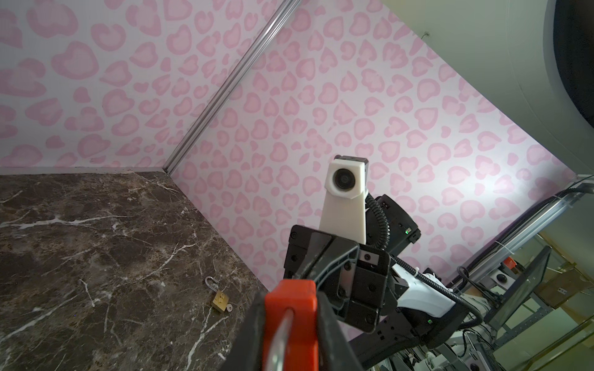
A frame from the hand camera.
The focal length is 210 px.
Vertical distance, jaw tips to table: 38.4cm
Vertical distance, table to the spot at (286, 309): 39.0cm
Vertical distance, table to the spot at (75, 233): 0.0cm
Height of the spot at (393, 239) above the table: 43.4cm
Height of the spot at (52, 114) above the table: 11.9cm
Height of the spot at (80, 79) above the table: 20.8cm
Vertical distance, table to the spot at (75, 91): 18.1cm
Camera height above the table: 43.8cm
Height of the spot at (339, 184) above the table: 43.5cm
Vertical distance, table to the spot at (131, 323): 0.0cm
